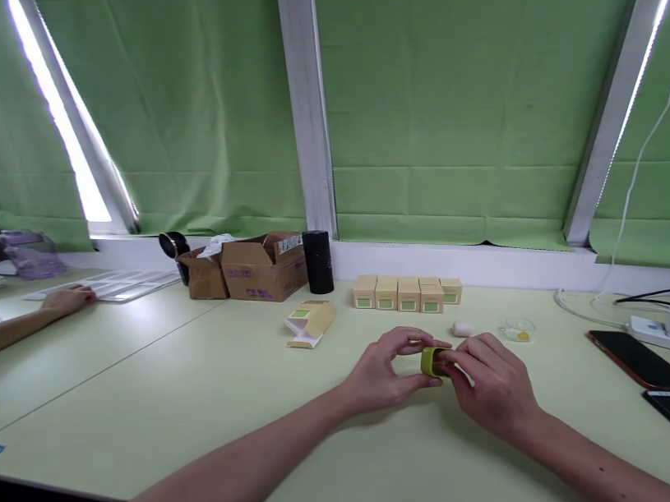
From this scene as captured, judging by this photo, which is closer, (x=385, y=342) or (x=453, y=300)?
(x=385, y=342)

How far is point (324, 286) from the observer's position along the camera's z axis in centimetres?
75.1

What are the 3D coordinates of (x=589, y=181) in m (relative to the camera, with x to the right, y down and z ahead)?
(0.661, -0.242, 0.564)

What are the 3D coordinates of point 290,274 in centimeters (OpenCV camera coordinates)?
(-11.2, 8.1, 73.6)

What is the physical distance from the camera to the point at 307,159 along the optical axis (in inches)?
30.18

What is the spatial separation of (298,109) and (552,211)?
2.686 ft

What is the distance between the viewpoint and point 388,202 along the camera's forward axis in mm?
799

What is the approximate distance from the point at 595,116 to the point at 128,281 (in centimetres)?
144.4

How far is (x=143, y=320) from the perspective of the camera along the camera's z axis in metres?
0.716

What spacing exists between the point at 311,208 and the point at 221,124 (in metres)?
0.400

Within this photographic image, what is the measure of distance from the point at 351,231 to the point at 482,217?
41.8 centimetres

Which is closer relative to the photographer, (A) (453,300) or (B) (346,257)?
(A) (453,300)

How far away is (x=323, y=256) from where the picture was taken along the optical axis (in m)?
0.711

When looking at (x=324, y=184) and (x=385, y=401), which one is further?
(x=324, y=184)

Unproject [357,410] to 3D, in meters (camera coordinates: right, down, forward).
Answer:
(0.026, 0.234, 0.296)

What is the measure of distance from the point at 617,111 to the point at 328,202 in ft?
2.553

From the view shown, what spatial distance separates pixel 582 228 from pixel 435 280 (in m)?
0.475

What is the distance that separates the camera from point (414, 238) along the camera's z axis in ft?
2.601

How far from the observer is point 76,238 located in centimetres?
105.5

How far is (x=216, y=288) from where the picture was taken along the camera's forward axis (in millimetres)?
762

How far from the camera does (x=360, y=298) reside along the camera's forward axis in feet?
2.057
